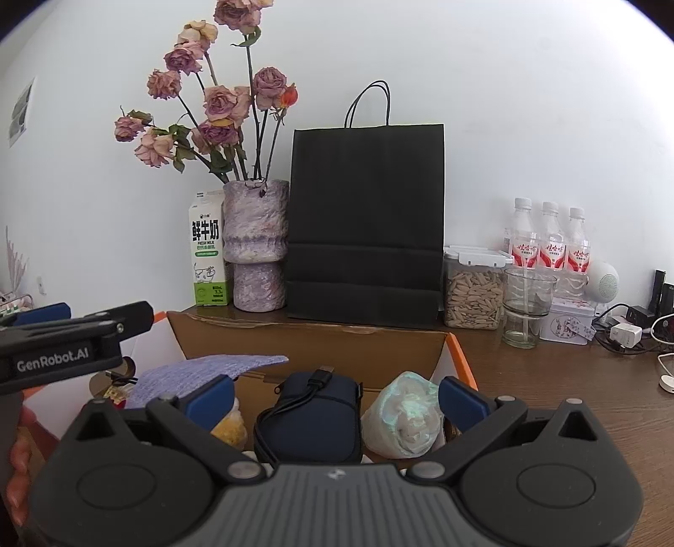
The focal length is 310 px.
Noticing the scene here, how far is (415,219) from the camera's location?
0.450 metres

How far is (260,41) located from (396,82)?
1.100ft

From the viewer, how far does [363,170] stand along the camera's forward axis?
0.460m

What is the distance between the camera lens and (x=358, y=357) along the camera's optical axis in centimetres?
31.0

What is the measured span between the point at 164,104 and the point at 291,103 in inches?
20.95

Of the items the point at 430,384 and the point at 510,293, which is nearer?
the point at 430,384

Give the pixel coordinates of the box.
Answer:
(295,341)

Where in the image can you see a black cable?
(320, 379)

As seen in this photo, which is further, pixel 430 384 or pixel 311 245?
pixel 311 245

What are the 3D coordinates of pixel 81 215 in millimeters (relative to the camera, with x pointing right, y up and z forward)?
(-885, 306, 779)

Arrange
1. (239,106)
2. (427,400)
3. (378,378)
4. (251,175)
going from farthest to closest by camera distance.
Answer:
(251,175) → (239,106) → (378,378) → (427,400)

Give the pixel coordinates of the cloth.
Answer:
(202,373)

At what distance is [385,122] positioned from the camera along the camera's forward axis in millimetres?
509

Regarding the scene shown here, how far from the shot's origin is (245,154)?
0.491 meters

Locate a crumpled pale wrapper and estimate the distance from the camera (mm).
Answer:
[405, 417], 200 mm

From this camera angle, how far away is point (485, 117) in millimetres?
467

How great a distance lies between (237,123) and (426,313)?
16.70 inches

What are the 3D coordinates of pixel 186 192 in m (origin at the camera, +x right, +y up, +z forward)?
(-0.364, 0.269, 0.658)

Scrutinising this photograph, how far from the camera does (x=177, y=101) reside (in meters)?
0.594

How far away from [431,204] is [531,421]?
0.412m

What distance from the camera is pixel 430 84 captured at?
47.3 centimetres
